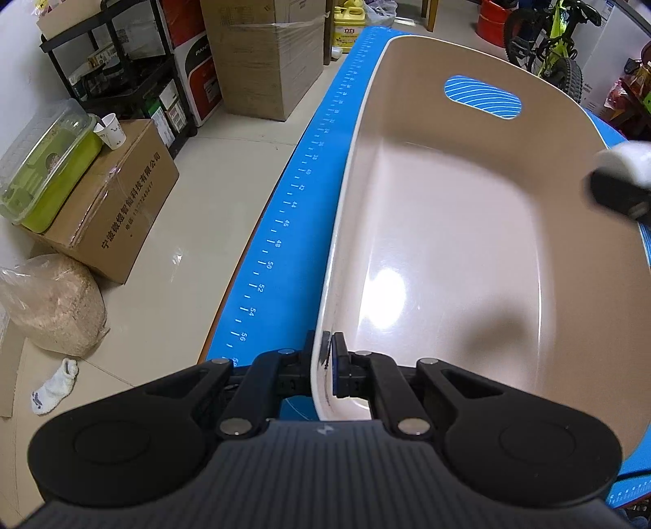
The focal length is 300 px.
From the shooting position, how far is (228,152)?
2.851ft

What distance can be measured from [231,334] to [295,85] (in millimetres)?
929

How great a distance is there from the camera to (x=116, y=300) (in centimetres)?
66.1

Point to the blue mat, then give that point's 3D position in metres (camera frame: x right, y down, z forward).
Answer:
(293, 212), at (-0.029, -0.045, 0.252)

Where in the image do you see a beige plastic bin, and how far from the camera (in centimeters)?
(448, 244), 23.9 centimeters

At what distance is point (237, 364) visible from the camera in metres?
0.20

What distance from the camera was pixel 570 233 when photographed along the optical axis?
0.21m

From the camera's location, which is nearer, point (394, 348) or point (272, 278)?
point (394, 348)

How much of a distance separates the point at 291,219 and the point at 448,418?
208 millimetres

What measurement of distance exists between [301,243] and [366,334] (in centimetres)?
8.8

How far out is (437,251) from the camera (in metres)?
0.24

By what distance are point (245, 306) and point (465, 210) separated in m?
0.21

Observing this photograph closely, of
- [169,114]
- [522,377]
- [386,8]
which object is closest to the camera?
[522,377]

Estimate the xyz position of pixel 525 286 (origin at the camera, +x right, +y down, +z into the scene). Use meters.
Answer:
(0.171, 0.018, 0.224)

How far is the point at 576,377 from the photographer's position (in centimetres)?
15.9

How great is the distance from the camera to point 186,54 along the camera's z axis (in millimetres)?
665

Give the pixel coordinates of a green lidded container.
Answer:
[49,163]

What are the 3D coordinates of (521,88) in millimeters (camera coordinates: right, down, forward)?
(176, -161, 201)

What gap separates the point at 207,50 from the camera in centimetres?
72.7

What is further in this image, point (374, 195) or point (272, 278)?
point (374, 195)

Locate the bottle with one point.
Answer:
(623,169)
